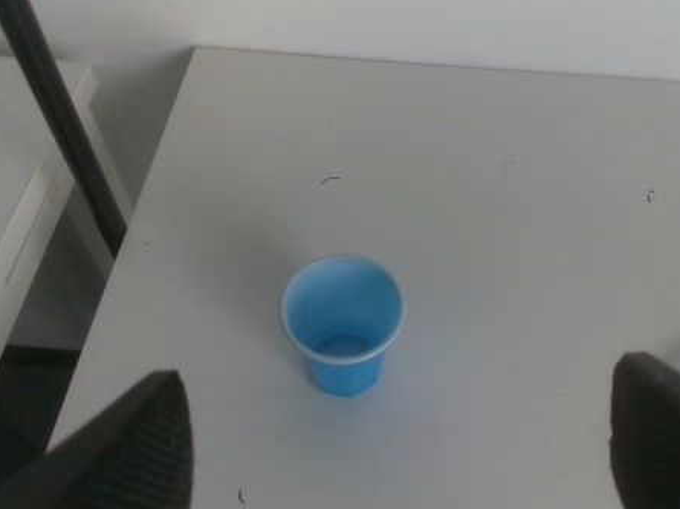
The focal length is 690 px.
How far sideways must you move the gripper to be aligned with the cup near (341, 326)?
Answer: 33 millimetres to the left
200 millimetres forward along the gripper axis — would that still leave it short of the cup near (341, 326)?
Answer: Yes
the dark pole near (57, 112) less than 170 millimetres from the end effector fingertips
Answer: No
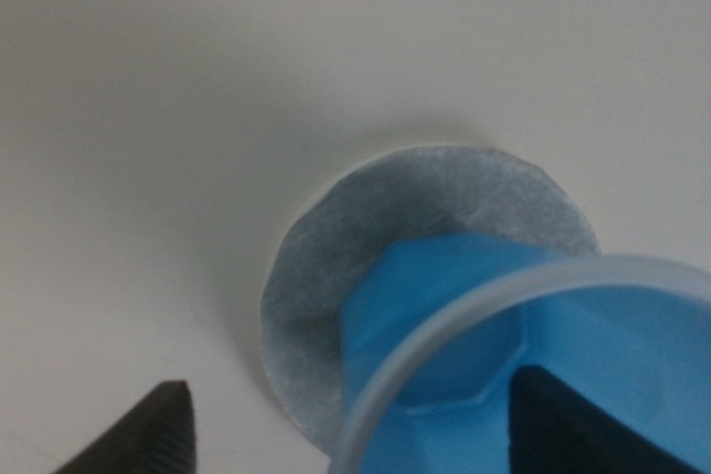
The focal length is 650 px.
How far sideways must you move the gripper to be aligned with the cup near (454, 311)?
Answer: 25 millimetres to the right
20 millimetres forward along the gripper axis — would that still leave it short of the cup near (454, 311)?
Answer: Yes
